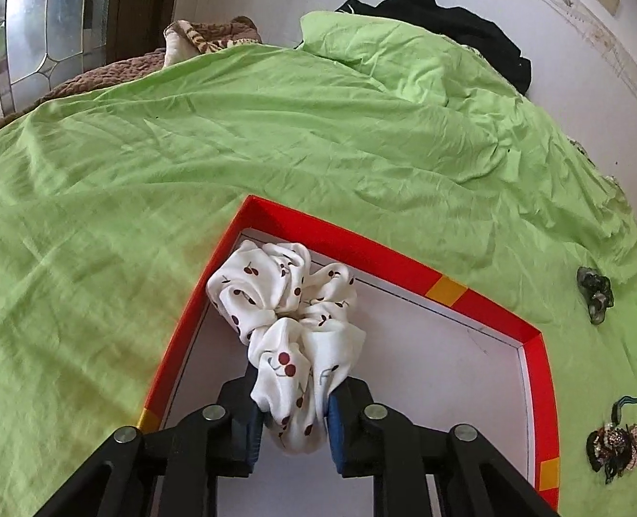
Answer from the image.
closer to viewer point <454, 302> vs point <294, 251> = point <294, 251>
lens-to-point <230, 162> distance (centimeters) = 19.8
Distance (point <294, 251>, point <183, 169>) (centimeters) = 11.4
